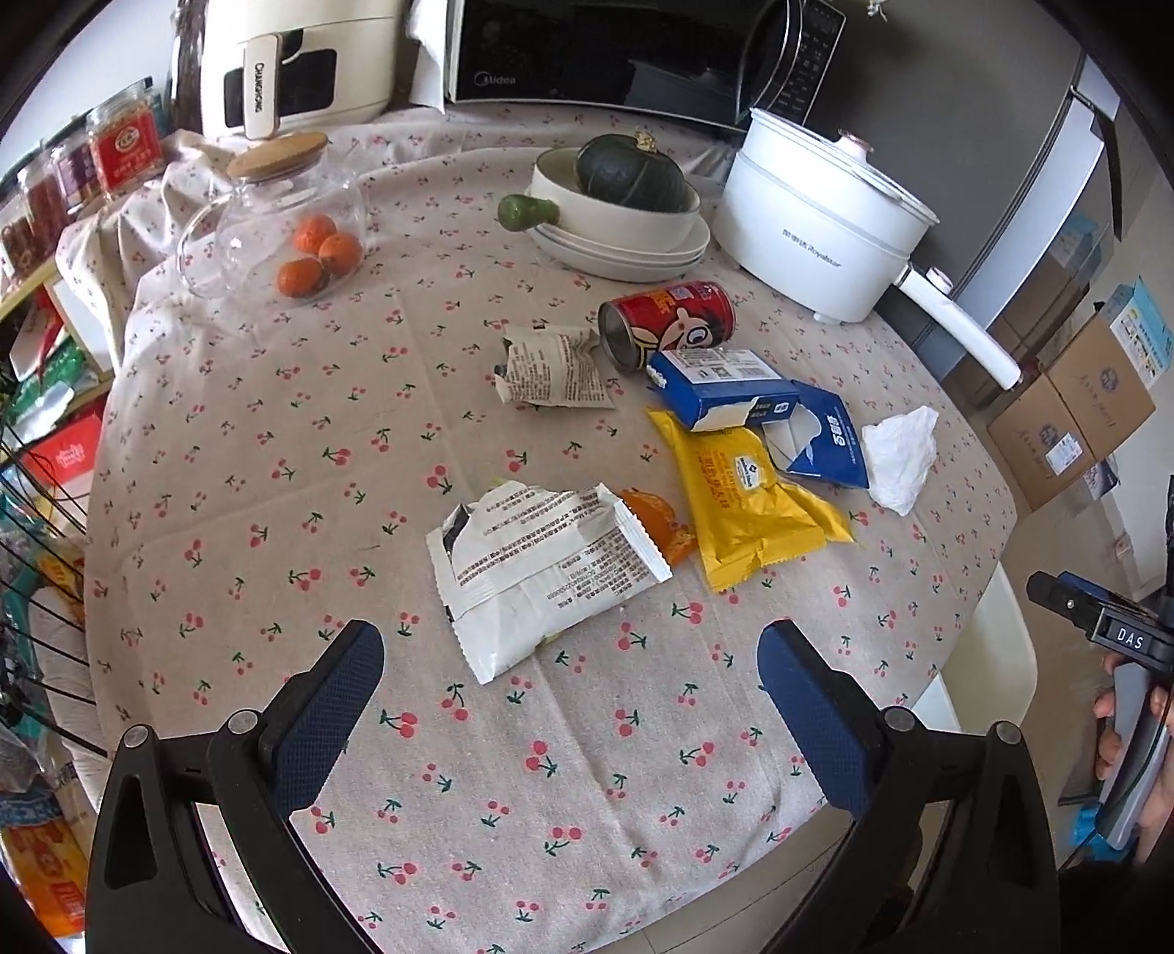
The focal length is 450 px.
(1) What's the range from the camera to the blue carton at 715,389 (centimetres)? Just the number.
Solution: 25.3
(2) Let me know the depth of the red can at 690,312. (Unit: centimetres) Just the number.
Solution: 27.2
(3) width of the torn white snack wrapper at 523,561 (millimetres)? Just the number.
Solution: 94
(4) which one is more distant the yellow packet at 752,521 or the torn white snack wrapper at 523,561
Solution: yellow packet
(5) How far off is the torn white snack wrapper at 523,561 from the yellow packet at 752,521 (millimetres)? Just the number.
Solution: 135
